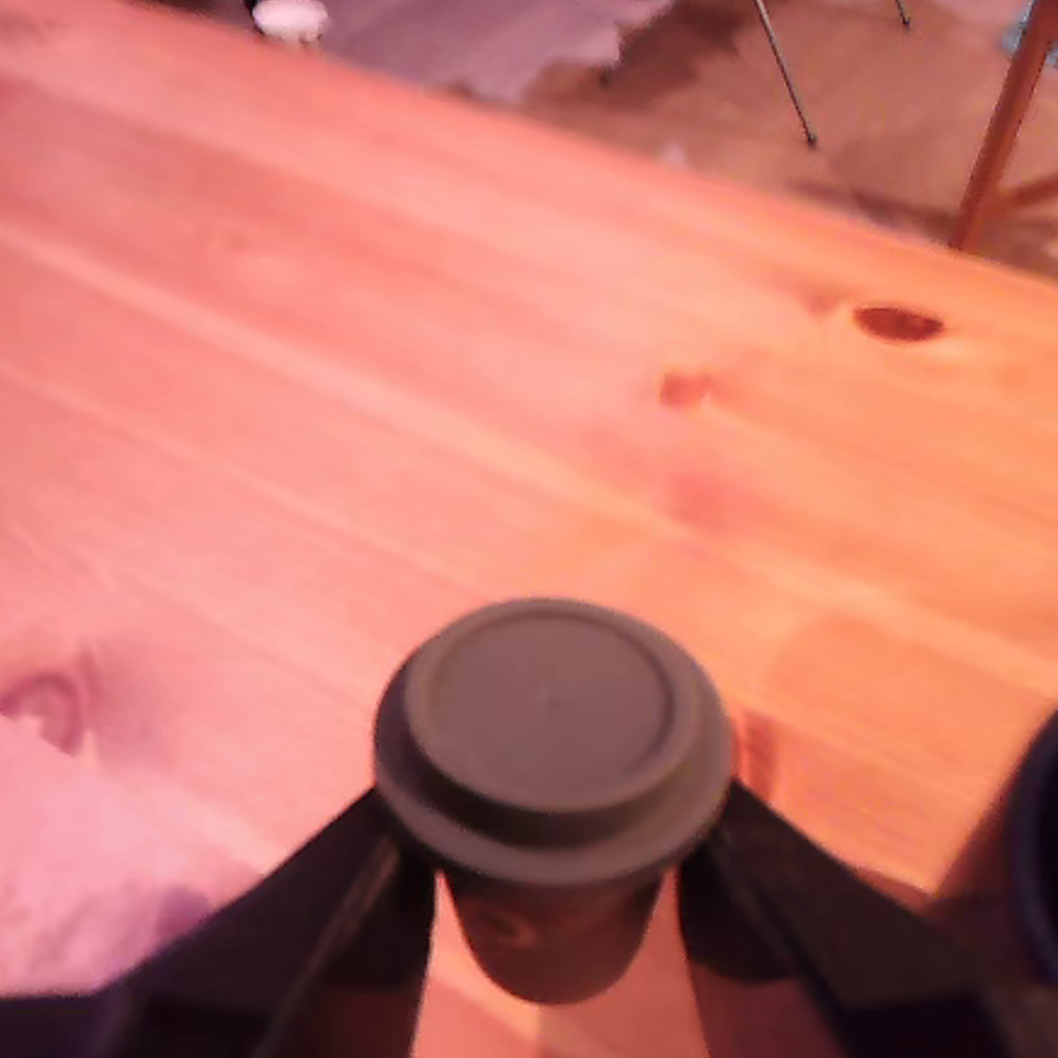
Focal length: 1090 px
I need to know which of the wooden table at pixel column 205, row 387 and the small round flat-rimmed coffee capsule is farther from the camera.

wooden table

Width across the small round flat-rimmed coffee capsule, please. I need it in inches. Number only.

1.4

